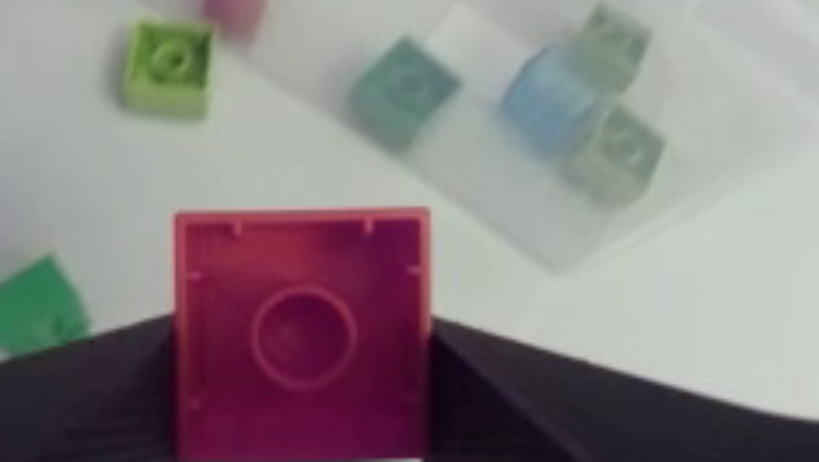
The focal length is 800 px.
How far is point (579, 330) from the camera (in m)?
0.287
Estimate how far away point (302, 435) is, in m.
0.095
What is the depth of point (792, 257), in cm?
31.7
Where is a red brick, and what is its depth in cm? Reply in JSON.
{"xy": [302, 337], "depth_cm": 9.7}
